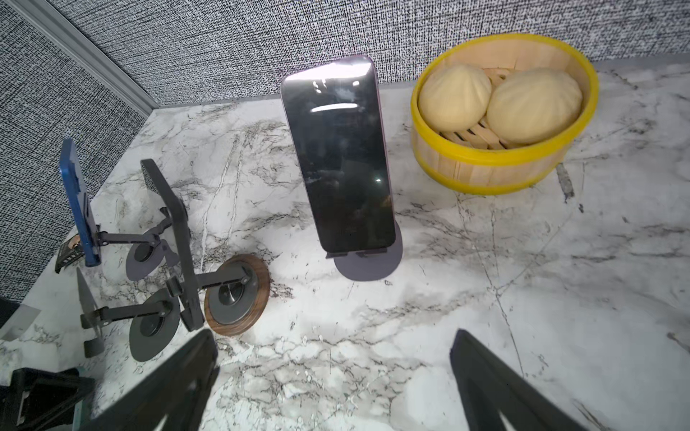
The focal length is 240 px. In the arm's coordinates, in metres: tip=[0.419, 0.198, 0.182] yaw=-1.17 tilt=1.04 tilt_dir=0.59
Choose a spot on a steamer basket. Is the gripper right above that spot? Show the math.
Steamer basket: pixel (486, 171)
Where the gripper would land: (390, 359)
Offset right in the picture ≈ 0.115 m
Offset up in the picture ≈ 0.149 m
Picture right, in the arm's axes = (cos(yaw), sin(yaw)) = (cos(-1.17), sin(-1.17)) = (0.390, -0.921)
Picture up, in the arm's axes = (-sin(yaw), cos(yaw)) = (0.921, 0.390)
Move = offset right * picture right + offset up * picture up = 0.115 * (0.390, -0.921) + 0.149 * (0.921, 0.390) = (0.182, -0.048) m
New position = tip + move = (0.419, 0.198) + (0.182, -0.048) = (0.601, 0.150) m
Distance to move = sqrt(0.182^2 + (-0.048)^2) = 0.188 m
Lined up (within 0.02 m)? 0.188 >= 0.02, so no
